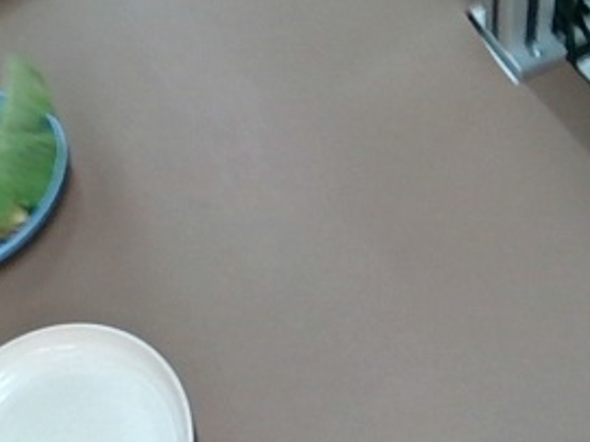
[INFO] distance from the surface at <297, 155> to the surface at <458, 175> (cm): 12.5
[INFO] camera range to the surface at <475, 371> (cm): 54.7
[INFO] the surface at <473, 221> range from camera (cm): 61.4
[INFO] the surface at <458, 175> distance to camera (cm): 63.9
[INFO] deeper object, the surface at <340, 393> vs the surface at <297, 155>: surface at <297, 155>
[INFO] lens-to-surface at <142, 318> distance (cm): 61.1
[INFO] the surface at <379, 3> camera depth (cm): 76.3
